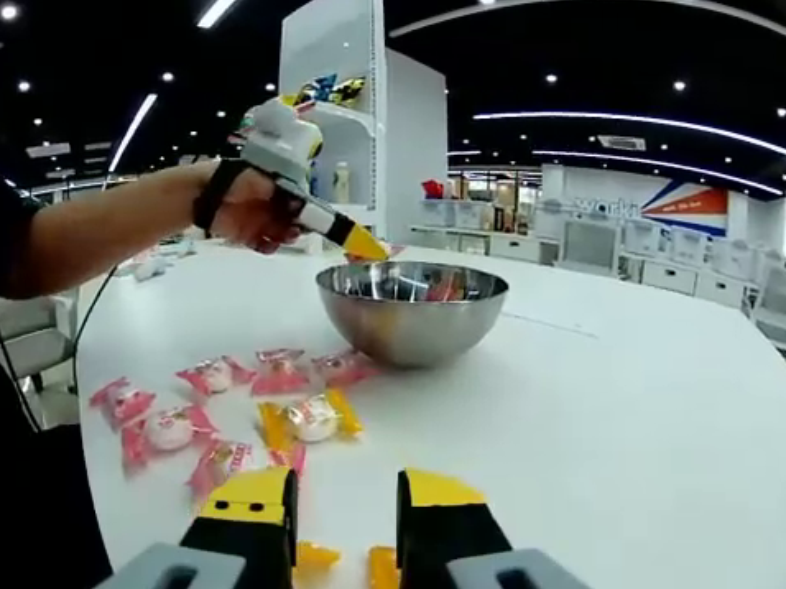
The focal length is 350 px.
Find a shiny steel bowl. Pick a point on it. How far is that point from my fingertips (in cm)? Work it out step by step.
Where the fingertips would meet: pixel (376, 446), depth ≈ 12.8 cm
Shiny steel bowl: pixel (415, 315), depth ≈ 27.1 cm
Ahead = object depth - fingertip depth = 27.1 - 12.8 = 14.3 cm
Right of the fingertips ≈ 4.2 cm
Down from the fingertips ≈ -4.7 cm
Total distance = √(ahead² + right² + down²) = √(14.3² + 4.2² + (-4.7)²) = 15.6 cm
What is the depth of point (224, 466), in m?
0.182
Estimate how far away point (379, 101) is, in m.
1.237
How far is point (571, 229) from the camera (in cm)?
191.0
